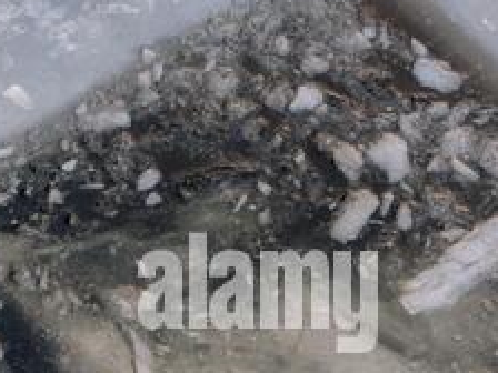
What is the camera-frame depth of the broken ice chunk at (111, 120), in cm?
174.4
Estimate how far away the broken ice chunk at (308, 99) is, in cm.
174.8
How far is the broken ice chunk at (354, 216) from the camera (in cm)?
166.3
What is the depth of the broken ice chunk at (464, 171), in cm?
170.3
